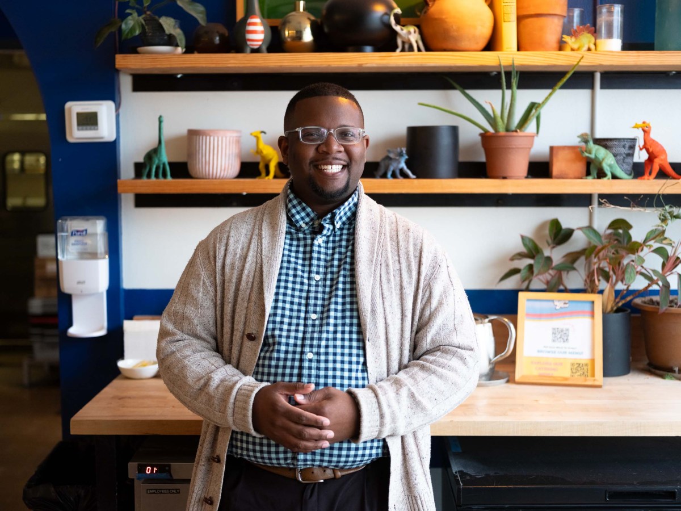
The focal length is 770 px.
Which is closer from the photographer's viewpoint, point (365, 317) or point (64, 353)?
point (365, 317)

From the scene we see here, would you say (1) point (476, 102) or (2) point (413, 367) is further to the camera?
(1) point (476, 102)

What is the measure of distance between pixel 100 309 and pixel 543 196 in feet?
5.32

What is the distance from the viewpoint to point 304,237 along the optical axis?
169 cm

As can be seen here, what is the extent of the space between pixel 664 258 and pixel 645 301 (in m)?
0.20

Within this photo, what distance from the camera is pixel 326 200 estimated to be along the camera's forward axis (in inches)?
64.7

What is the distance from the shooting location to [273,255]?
1644 millimetres

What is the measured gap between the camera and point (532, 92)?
8.86 feet

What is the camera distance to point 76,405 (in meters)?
2.76

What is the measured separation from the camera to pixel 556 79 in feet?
8.82

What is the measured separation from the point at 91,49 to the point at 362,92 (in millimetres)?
945

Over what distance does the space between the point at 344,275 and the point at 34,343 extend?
4737mm

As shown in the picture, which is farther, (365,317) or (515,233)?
(515,233)

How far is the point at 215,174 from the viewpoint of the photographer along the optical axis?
2561mm

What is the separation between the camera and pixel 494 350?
244 cm

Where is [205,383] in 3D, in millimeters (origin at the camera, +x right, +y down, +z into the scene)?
(-272, 258, 1548)

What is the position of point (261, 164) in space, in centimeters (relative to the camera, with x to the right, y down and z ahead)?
(-27, -31, 262)

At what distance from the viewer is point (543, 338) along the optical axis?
251cm

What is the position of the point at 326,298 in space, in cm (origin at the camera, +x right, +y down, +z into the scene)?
(-3, 9, 162)

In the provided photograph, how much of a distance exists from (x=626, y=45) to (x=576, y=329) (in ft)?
3.29

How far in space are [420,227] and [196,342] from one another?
552 millimetres
